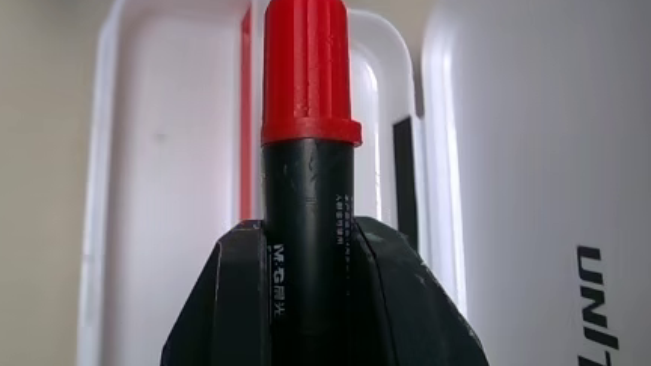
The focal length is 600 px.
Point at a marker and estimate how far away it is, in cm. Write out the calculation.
Location: (311, 71)
Edge pixels: (267, 236), (350, 236)
Size in the image = 350 - 267 = 83 px
Physical size ≈ 1.6 cm
Distance = focal length × physical size / size in the image = 600 × 1.6 / 83 = 11.6 cm
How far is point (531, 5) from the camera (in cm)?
12.4
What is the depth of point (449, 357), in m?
0.083
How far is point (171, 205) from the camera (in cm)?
15.8
